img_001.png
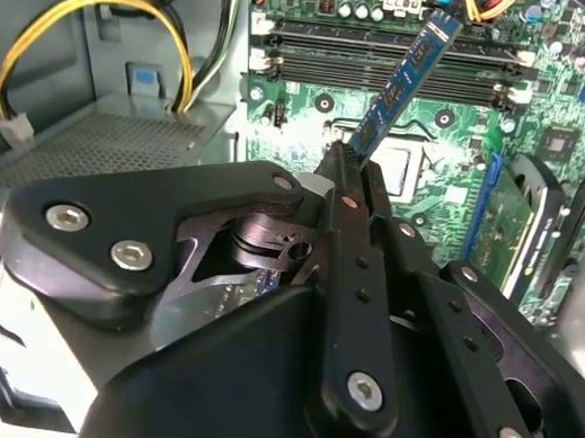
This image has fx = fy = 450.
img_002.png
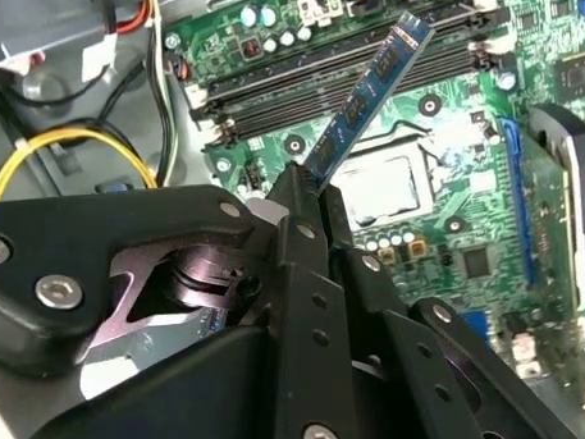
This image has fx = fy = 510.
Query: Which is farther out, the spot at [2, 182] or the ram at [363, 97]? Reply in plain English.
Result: Probably the spot at [2, 182].
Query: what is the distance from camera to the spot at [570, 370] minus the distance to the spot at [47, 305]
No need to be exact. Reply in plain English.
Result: About 0.21 m further away.
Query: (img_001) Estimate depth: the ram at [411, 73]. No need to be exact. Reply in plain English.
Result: Maybe 0.15 m.
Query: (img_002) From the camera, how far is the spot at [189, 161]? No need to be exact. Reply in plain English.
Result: Estimated at 0.31 m.
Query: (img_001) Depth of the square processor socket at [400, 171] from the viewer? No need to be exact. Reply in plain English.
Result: It's roughly 0.29 m from the lens.
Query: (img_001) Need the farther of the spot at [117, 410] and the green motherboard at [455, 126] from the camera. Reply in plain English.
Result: The green motherboard at [455, 126] lies farther out.
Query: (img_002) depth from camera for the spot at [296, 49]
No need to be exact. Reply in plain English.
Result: Roughly 0.26 m.
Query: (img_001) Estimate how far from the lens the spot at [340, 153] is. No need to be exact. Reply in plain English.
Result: Roughly 0.16 m from the viewpoint.
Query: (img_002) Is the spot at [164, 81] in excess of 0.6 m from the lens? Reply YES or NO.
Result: NO
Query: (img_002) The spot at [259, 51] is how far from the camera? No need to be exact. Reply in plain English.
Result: Maybe 0.26 m.
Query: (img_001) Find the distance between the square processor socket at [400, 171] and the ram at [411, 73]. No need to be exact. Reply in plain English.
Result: approx 0.14 m
